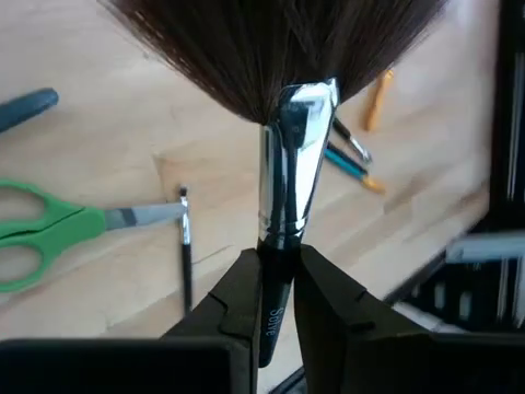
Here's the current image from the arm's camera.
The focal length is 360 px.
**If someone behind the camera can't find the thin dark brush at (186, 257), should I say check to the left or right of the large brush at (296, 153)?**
left

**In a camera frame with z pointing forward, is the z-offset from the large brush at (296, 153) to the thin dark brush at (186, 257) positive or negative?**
positive

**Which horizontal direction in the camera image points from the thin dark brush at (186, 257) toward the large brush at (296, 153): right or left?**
right

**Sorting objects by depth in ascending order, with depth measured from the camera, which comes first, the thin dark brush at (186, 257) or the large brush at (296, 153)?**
the large brush

